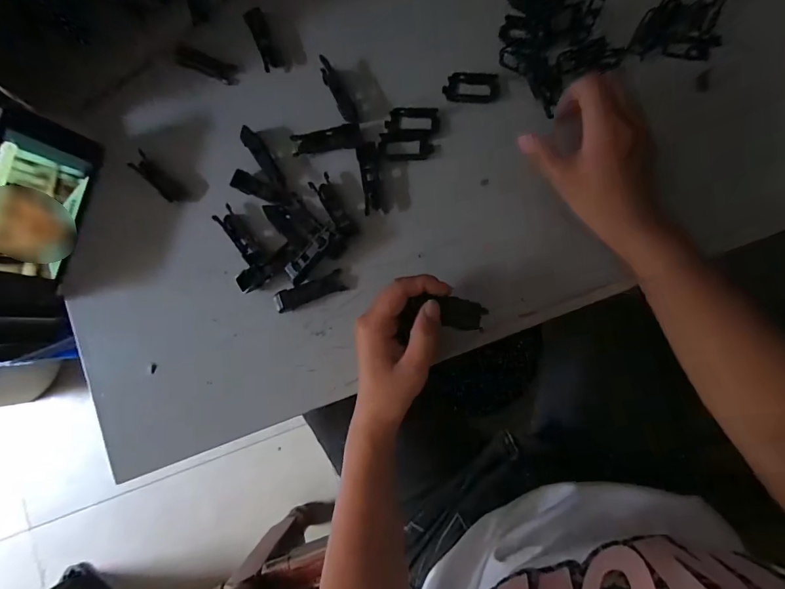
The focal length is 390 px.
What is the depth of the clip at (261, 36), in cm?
38.6
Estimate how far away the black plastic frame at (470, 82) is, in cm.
36.1
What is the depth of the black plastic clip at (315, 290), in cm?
36.3
